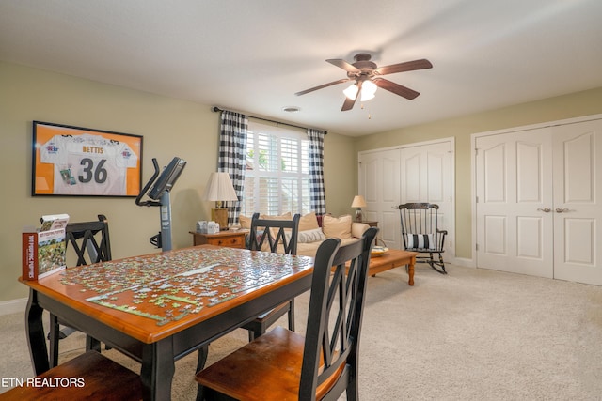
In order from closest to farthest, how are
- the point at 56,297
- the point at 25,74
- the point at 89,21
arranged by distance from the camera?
the point at 56,297
the point at 89,21
the point at 25,74

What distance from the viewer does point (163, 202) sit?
2152mm

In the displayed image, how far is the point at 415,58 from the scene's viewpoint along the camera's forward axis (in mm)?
2811

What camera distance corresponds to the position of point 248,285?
43.8 inches

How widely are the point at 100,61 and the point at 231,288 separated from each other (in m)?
2.90

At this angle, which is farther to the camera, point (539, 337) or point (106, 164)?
point (106, 164)

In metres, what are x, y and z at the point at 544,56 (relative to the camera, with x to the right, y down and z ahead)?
(2.26, -1.34, 2.80)

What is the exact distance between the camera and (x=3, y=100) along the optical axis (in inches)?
111

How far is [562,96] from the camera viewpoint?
3.94m

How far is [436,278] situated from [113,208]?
416 centimetres

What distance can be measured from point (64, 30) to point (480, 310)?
4325mm

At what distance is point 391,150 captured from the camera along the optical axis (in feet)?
19.0

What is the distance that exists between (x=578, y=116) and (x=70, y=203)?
6.11 m

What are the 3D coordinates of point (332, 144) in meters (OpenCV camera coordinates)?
(0.62, -1.12, 5.96)

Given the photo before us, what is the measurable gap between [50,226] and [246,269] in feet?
2.78

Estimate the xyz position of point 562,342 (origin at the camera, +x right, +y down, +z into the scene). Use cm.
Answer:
(196, 106, 225)

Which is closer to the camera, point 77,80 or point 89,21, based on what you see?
point 89,21

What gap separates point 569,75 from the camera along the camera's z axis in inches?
128

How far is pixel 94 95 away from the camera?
329 cm

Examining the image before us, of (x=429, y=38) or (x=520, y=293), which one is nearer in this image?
(x=429, y=38)

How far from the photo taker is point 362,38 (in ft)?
8.07

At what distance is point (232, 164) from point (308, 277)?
324 cm

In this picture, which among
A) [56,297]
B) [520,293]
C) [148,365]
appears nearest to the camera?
[148,365]
